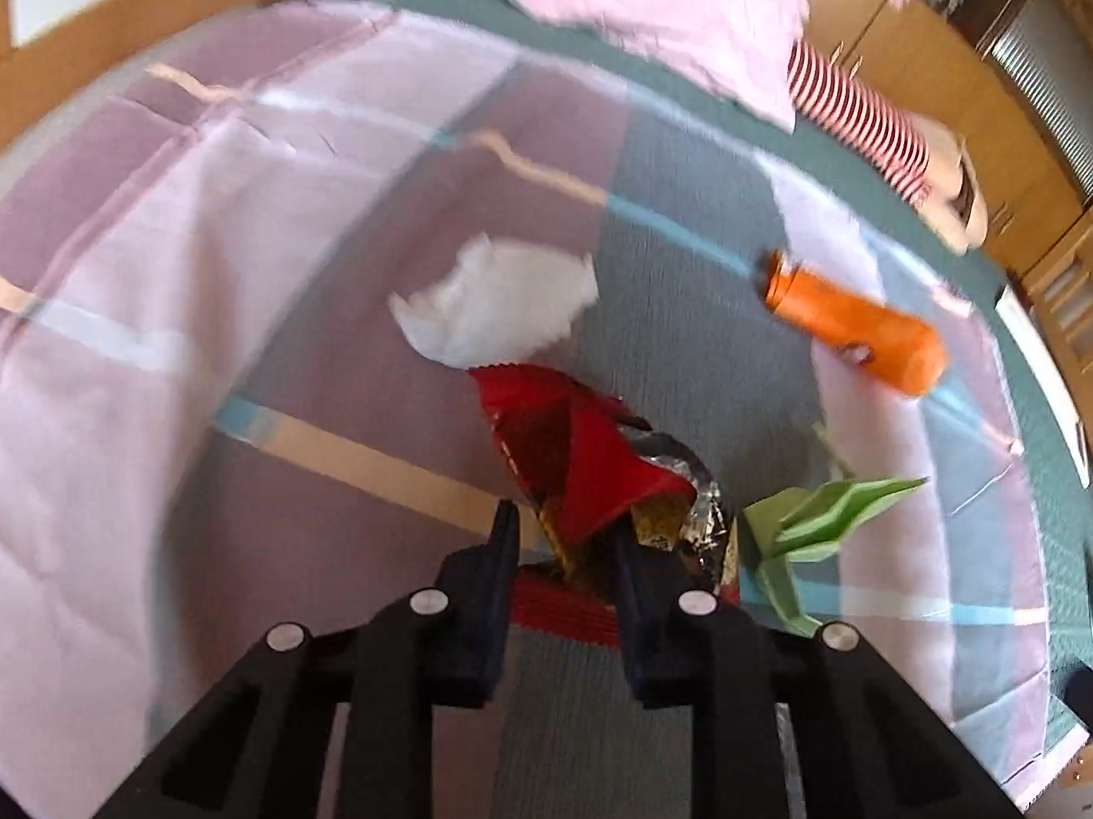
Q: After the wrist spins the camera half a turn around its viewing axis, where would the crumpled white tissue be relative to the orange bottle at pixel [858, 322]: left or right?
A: Right.
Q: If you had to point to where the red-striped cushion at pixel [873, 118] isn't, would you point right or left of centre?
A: Left.
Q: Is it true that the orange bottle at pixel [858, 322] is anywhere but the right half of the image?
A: No.
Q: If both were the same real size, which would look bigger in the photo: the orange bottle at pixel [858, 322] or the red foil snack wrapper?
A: The red foil snack wrapper.
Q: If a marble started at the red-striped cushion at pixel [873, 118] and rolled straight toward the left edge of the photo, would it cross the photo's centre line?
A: Yes.
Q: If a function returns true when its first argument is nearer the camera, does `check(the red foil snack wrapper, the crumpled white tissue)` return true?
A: Yes.
